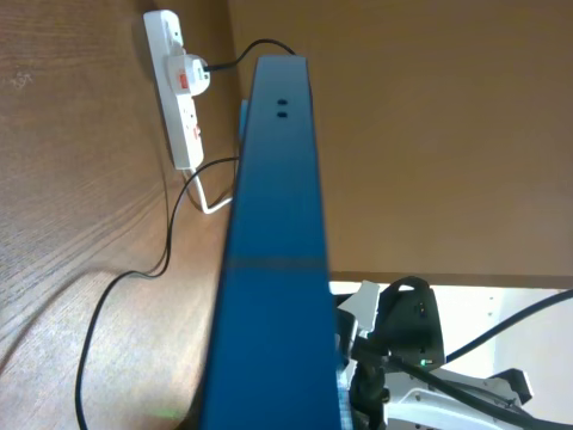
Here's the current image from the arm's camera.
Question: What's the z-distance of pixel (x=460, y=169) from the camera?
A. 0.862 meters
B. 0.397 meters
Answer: A

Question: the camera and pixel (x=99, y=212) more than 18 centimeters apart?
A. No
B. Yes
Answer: B

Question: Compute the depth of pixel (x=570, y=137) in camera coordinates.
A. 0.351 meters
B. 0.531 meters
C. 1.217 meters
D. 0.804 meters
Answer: D

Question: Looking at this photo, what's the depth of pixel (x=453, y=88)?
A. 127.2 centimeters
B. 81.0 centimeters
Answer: B

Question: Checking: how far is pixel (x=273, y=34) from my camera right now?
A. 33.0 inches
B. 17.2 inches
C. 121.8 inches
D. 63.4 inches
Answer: A

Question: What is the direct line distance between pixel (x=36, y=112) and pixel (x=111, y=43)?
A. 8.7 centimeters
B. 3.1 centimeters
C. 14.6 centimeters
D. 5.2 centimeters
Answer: C

